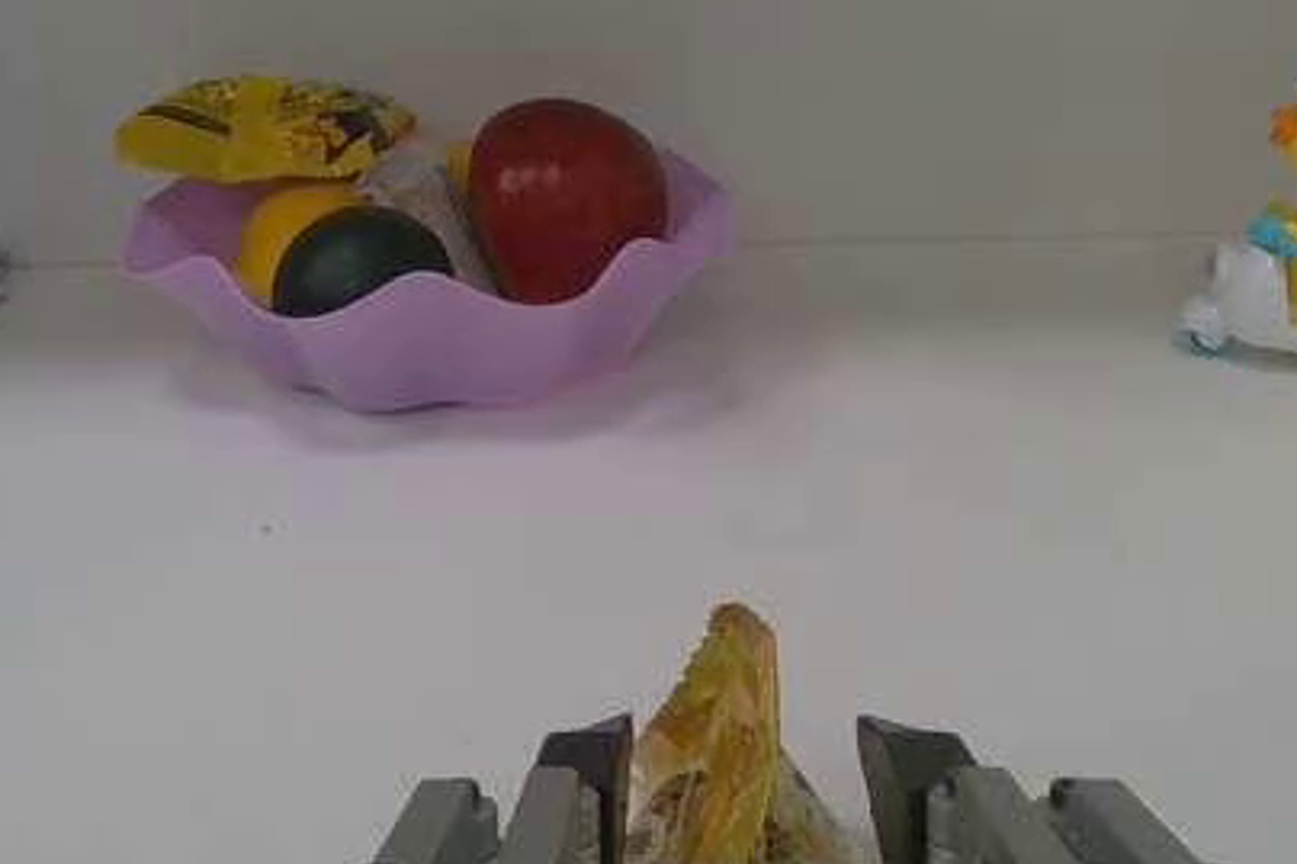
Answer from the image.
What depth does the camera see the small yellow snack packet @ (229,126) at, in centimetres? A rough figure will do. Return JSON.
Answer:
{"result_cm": 46}
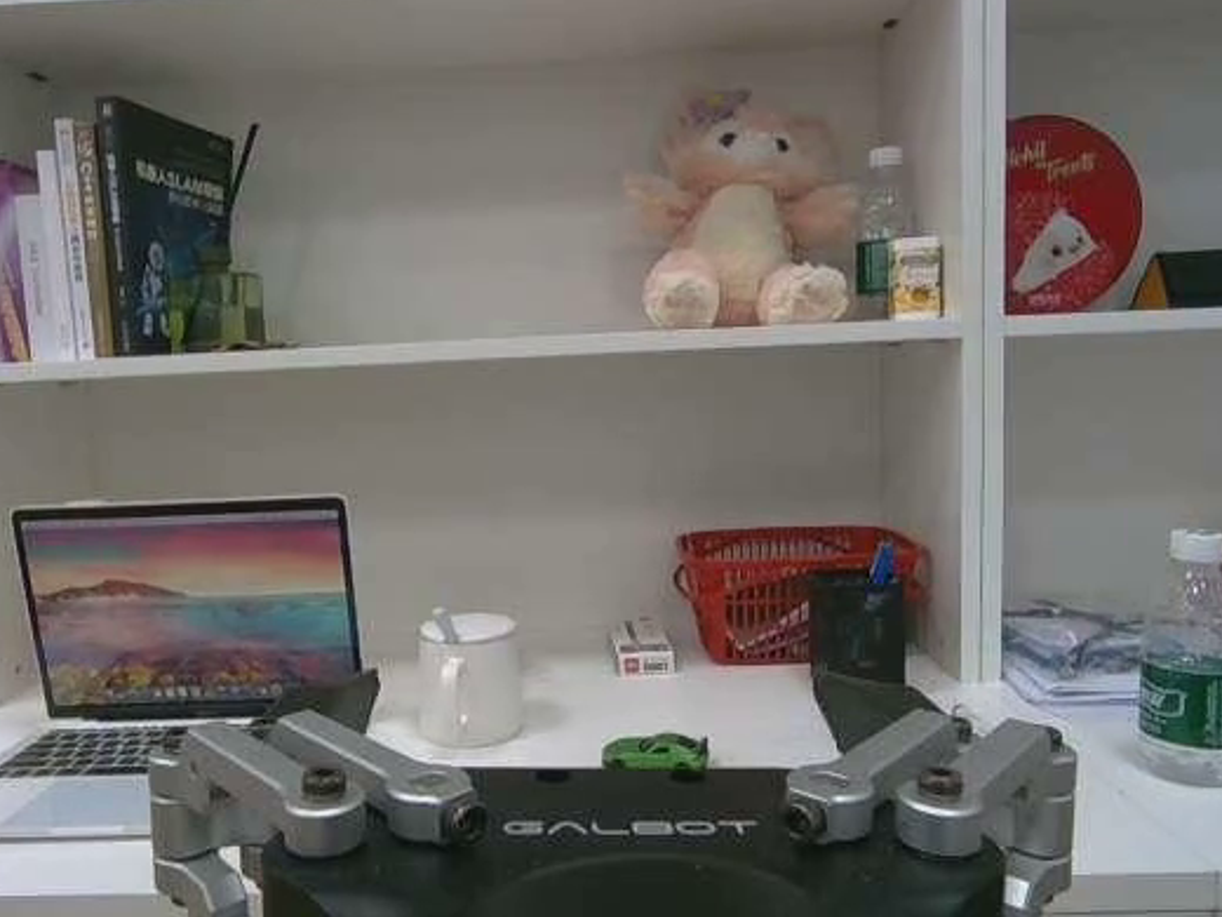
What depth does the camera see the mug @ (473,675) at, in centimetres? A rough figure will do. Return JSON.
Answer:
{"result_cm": 77}
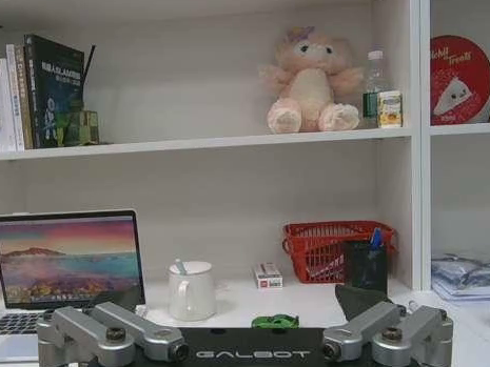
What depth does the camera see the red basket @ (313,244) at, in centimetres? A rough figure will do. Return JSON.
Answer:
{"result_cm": 93}
